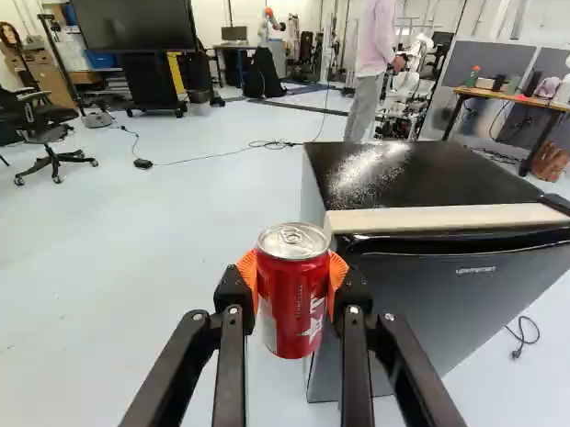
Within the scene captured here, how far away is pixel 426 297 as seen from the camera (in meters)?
0.385

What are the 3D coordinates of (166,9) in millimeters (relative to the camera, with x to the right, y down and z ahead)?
(-1510, -2616, 2931)

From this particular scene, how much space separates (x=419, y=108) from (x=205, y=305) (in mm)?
3167

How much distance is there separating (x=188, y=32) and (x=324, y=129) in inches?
88.26

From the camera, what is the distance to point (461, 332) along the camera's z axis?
484mm

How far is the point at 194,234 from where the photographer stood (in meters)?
1.497

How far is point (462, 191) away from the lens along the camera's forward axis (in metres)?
0.418

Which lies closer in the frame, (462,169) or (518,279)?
(518,279)

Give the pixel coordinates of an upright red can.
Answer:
(291, 311)

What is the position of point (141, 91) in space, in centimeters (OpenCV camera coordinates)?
(-231.6, -197.1, 372.7)

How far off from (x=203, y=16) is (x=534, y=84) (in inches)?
268.65

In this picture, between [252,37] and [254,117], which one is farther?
[252,37]

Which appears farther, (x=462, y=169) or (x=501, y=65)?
(x=501, y=65)

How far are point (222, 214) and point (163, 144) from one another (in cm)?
182.5

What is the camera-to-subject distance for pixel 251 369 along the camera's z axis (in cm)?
84.6

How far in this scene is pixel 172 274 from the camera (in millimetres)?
1229

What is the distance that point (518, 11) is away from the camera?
95.56 inches

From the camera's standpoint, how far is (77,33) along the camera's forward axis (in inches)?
153.06
